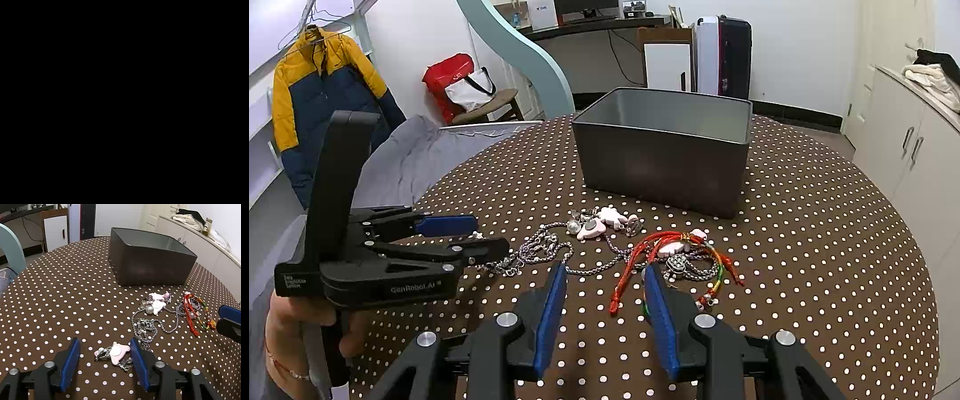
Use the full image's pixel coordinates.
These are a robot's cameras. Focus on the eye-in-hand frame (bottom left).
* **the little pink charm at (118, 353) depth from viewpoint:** 11 centimetres.
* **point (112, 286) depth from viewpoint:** 18 centimetres.
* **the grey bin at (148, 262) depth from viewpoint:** 17 centimetres.
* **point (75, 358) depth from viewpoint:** 9 centimetres.
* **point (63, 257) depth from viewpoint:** 22 centimetres.
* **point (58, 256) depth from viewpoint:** 23 centimetres.
